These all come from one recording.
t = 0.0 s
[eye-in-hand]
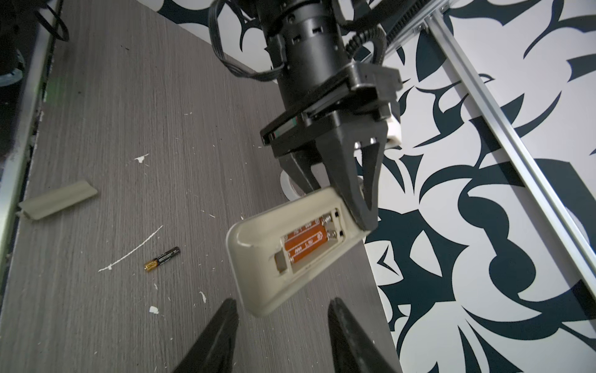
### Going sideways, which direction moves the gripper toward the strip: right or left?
left

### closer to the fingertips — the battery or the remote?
the remote

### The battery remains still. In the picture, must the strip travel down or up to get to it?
down

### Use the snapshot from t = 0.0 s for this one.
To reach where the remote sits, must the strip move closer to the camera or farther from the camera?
closer

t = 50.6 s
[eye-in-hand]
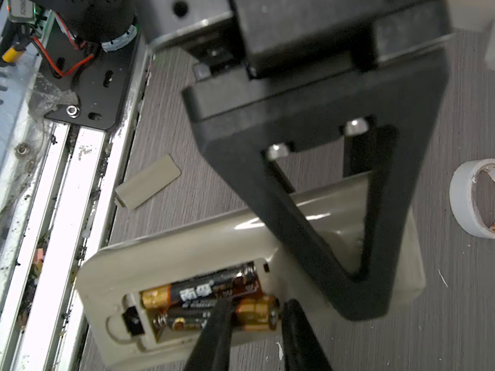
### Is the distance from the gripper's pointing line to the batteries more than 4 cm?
no

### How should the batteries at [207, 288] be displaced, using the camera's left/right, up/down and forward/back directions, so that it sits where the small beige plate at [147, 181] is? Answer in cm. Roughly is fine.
9 cm left, 2 cm up, 16 cm forward

